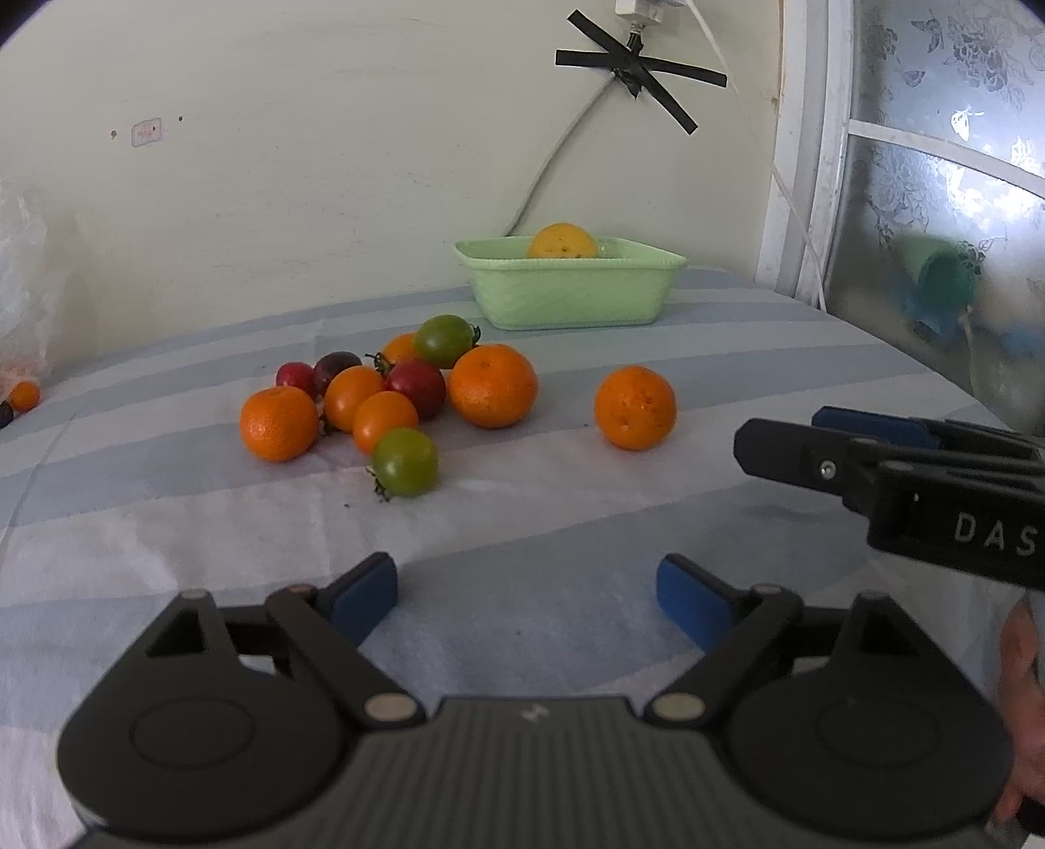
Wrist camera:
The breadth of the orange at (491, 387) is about 40 millimeters.
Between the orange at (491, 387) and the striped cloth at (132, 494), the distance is 190 millimeters.
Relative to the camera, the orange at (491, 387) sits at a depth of 216 millimeters.
